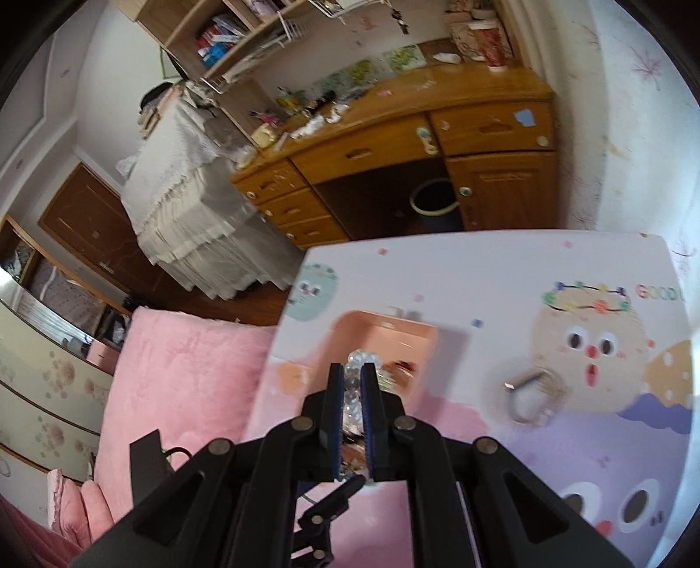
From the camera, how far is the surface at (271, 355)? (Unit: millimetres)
442 millimetres.
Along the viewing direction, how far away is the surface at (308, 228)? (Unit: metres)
1.152 metres.
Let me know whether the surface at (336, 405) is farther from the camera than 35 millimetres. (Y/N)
Y.
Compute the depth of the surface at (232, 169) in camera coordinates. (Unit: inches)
41.4 inches.
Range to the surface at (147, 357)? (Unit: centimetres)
104.3 centimetres.
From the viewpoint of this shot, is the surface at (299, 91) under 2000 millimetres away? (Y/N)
Y.
